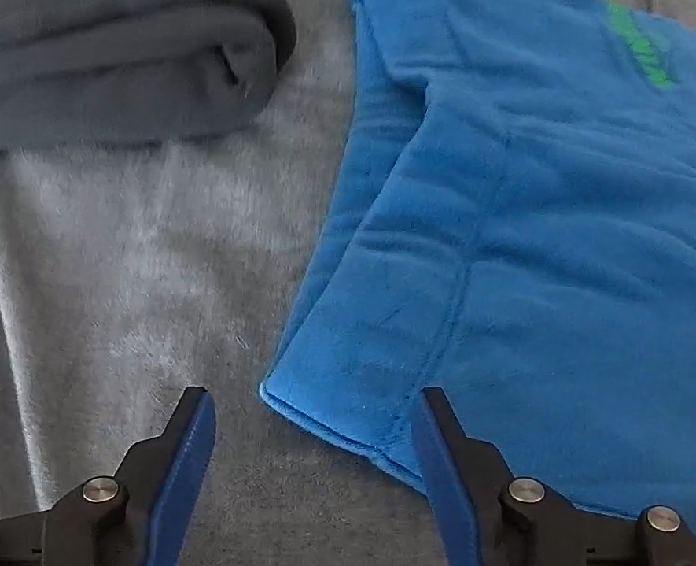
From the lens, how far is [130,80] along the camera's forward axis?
0.540 ft

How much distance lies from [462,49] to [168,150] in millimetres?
141

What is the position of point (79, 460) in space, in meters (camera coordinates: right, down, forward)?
(-0.083, 0.056, 0.128)

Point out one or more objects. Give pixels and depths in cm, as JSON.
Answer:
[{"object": "bed", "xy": [81, 292], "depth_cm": 15.7}]

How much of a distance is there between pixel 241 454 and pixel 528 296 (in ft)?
0.35

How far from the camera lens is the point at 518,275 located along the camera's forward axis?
0.16 metres

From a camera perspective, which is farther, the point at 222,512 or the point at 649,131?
the point at 649,131

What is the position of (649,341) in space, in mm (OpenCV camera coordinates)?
(112, 21, 154)

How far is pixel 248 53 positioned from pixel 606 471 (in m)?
0.20

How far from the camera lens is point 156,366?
5.70 inches

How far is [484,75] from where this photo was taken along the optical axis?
7.90 inches

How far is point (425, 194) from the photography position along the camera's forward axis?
6.41 inches

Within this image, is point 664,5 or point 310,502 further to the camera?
point 664,5

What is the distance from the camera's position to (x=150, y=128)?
0.578 ft

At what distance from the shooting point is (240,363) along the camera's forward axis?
15.0cm

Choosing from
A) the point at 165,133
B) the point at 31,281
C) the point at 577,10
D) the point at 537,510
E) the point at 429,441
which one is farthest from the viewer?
the point at 577,10

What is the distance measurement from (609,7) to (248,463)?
324 millimetres

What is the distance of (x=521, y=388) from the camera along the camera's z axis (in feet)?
0.46
